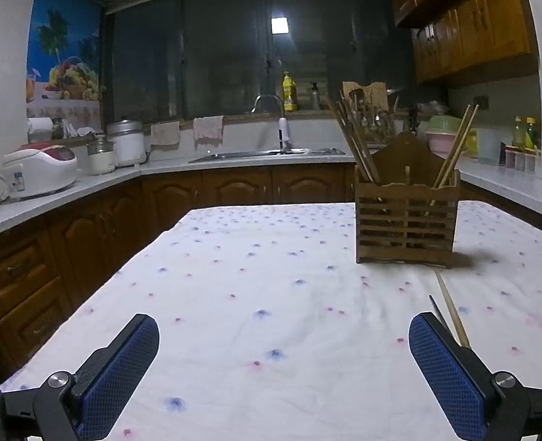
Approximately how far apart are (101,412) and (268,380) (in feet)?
0.594

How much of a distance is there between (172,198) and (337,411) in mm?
1495

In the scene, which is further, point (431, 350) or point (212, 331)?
point (212, 331)

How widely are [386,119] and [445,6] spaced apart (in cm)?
79.2

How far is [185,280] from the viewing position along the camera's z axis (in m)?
0.400

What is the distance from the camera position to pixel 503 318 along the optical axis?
0.808 ft

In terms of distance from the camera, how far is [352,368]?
0.741ft

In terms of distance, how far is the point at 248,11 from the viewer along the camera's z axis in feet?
6.171

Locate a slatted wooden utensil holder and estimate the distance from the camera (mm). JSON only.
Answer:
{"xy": [406, 220], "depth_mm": 382}

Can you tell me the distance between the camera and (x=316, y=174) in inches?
56.78

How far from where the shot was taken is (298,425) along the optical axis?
17.5cm

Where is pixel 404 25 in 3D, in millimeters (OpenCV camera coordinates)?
(889, -1334, 1627)

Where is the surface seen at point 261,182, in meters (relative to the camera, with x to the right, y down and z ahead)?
(-0.047, -0.185, 1.479)

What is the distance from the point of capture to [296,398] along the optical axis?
199mm

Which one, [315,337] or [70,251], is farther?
[70,251]

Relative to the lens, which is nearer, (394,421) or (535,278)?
(394,421)

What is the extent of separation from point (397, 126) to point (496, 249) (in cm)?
157.7

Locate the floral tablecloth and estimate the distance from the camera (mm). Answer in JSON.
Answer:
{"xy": [276, 299], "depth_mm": 344}

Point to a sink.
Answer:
(271, 153)

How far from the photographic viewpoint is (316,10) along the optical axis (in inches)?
72.12
